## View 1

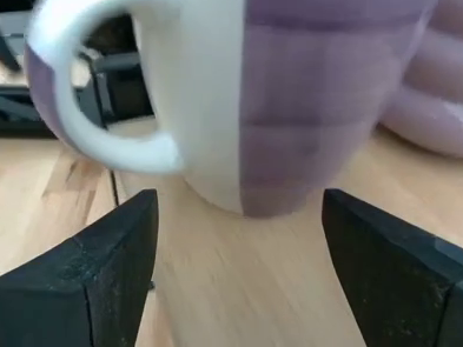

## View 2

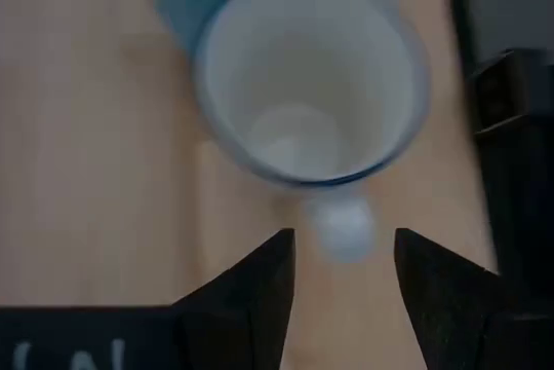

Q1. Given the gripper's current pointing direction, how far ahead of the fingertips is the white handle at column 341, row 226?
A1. ~10.3 centimeters

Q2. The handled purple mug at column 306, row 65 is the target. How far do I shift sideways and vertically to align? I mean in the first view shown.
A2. Right 1.0 centimeters and up 4.2 centimeters

